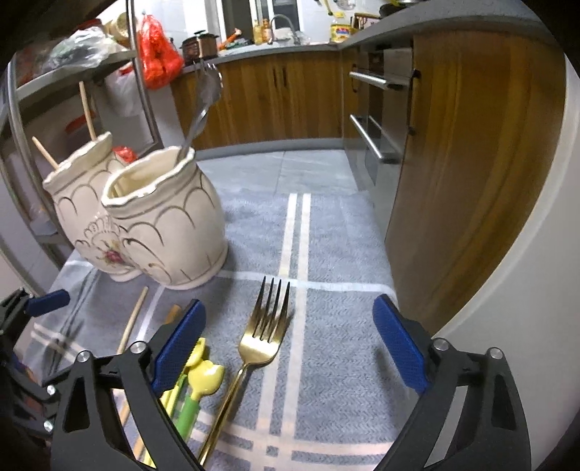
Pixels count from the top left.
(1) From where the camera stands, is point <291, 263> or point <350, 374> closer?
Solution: Point <350, 374>.
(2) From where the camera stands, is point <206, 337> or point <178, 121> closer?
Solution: Point <206, 337>.
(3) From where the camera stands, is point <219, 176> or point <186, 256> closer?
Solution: Point <186, 256>.
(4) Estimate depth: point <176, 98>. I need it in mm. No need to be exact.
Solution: 1234 mm.
